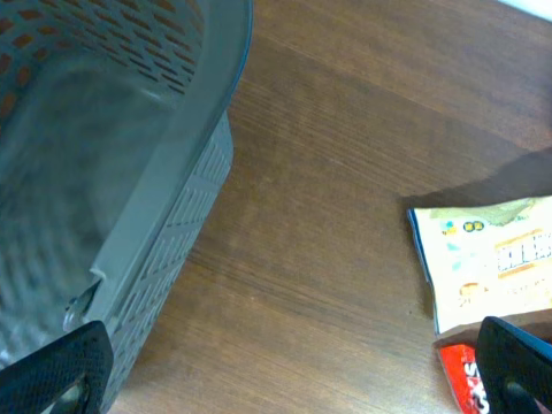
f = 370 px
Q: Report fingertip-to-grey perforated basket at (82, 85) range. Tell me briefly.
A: 420 millimetres from the fingertips.
